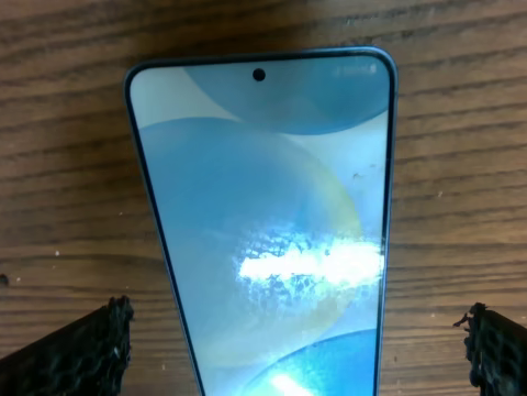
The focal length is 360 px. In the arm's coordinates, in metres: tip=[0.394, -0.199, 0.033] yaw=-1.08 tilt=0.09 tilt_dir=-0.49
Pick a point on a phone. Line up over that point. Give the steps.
Phone: at (264, 128)
Going straight down, the gripper lands at: (294, 263)
Offset right in the image ~ -0.009 m
Offset up in the image ~ 0.047 m
Image right, in the arm's axes = (cos(yaw), sin(yaw)) = (cos(-1.08), sin(-1.08)) = (0.471, -0.882)
Image up, in the arm's axes = (-sin(yaw), cos(yaw)) = (0.882, 0.471)
Move = offset right * image right + offset up * image up = -0.009 * (0.471, -0.882) + 0.047 * (0.882, 0.471) = (0.037, 0.030) m
Goal = tip + move = (0.394, -0.199) + (0.037, 0.030) = (0.431, -0.169) m
Distance to move = sqrt(0.037**2 + 0.030**2) = 0.048 m
Lined up already (within 0.02 m)? 0.048 >= 0.02, so no
